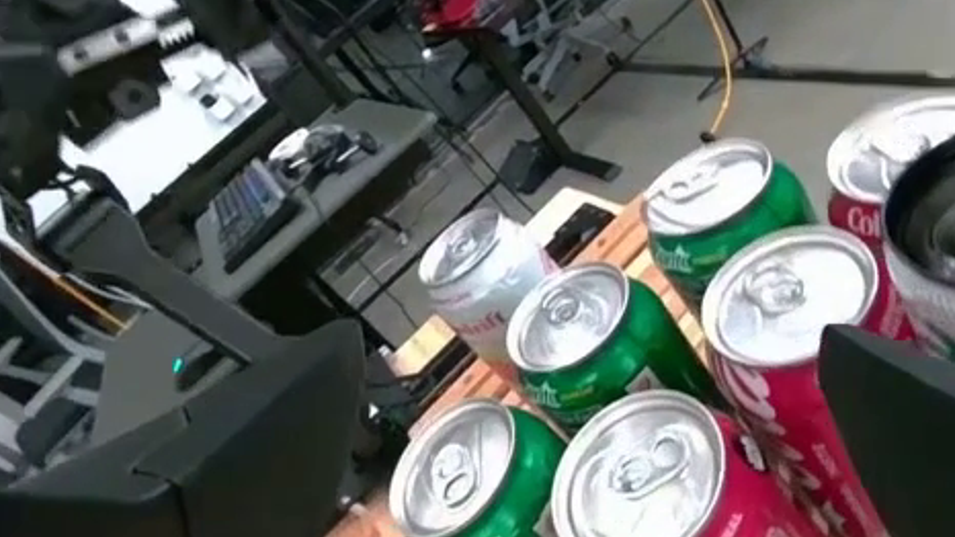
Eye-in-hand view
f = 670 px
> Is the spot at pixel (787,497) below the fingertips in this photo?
yes
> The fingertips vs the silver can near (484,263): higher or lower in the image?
lower
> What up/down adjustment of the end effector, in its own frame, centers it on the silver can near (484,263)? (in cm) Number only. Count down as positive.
7.4
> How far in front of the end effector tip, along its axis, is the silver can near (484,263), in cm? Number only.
20.5
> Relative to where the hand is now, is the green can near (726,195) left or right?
right
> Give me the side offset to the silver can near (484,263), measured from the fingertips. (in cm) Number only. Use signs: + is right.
-4.1
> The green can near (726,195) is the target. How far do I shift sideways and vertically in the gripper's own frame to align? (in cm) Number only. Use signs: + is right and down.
(5.8, 2.1)
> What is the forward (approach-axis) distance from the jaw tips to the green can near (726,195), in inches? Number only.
5.8
